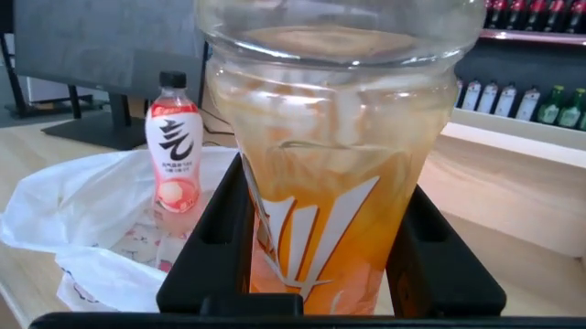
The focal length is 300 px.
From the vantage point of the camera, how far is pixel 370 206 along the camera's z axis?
79 millimetres

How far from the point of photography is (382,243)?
0.084 metres

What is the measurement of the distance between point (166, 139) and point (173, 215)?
0.101 meters

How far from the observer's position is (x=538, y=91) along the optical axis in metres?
1.115

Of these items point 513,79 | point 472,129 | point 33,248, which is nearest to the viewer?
point 33,248

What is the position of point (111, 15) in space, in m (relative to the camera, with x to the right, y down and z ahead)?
(-0.391, -0.323, 0.651)

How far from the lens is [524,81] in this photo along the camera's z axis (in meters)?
1.145

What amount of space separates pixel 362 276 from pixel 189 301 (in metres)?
0.051

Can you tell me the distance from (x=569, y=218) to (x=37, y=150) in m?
0.924

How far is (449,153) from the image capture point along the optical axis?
48.5 cm

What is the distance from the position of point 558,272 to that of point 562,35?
2.941 feet

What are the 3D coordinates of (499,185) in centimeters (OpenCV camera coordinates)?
(32.3, 3.4, 45.6)

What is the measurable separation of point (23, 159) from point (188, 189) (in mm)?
412

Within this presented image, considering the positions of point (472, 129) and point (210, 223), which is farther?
point (472, 129)

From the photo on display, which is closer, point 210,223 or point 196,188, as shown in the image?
point 210,223

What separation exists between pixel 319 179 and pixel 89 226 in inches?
15.17

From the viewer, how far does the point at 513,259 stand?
0.418 metres

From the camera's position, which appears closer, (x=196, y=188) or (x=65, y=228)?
(x=65, y=228)

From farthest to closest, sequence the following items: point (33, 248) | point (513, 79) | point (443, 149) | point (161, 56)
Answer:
point (513, 79) > point (161, 56) > point (443, 149) > point (33, 248)

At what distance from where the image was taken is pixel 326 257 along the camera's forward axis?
0.084 meters

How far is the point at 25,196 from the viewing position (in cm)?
33.0

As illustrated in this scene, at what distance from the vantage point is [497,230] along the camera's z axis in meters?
0.479

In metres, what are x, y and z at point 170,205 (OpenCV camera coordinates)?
(-0.148, 0.052, 0.371)
